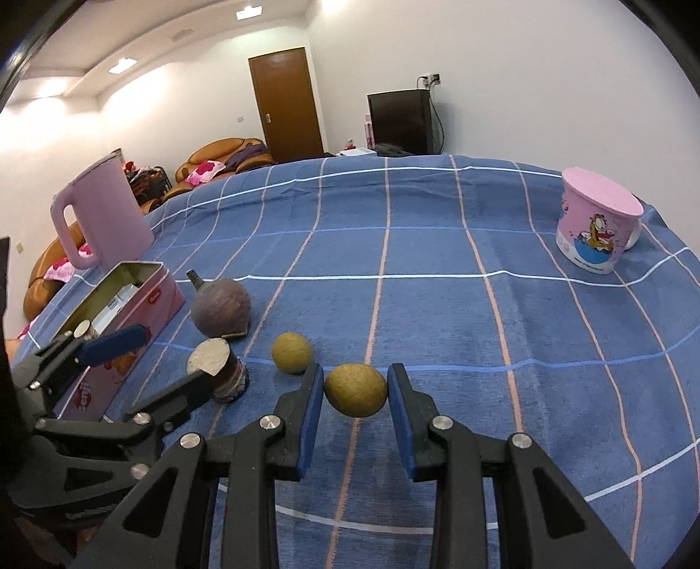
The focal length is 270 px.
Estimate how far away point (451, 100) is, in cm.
109.7
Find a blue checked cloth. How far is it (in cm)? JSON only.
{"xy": [514, 338], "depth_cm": 15.3}
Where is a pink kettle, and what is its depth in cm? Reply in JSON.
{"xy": [127, 226], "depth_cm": 35.2}
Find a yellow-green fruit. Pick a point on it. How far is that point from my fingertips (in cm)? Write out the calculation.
Where the fingertips would meet: pixel (355, 375), depth ≈ 12.9 cm
Yellow-green fruit: pixel (355, 388), depth ≈ 11.0 cm
Forward = object depth - fingertip depth = 11.0 - 12.9 = -1.9 cm
Right of the fingertips ≈ 0.0 cm
Down from the fingertips ≈ 0.0 cm
Total distance = √(forward² + right² + down²) = √((-1.9)² + 0.0² + 0.0²) = 1.9 cm
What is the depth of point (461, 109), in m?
1.067
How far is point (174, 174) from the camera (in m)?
3.144
